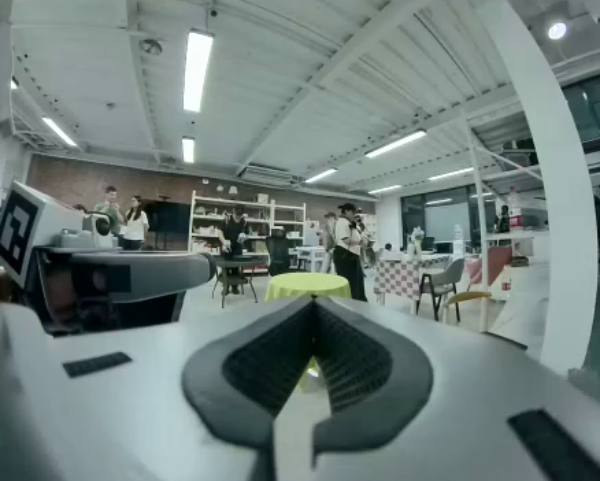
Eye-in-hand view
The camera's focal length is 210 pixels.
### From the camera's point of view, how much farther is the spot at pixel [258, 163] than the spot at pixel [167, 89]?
By about 3.02 metres.

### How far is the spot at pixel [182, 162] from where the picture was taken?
Somewhere near 4.65 metres.

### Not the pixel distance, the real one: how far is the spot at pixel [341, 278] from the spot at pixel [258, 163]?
Straight line: 4.35 metres.

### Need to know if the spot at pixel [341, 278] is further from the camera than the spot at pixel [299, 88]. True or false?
false

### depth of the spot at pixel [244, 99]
I'd estimate 2.43 metres.

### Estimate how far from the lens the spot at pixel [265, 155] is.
Roughly 4.53 metres.

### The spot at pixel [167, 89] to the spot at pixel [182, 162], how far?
About 2.81 metres.

